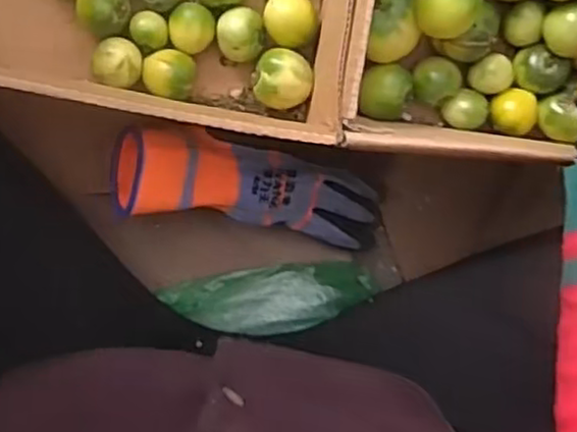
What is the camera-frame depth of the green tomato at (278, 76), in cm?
49.6
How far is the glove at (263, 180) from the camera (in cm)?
51.9
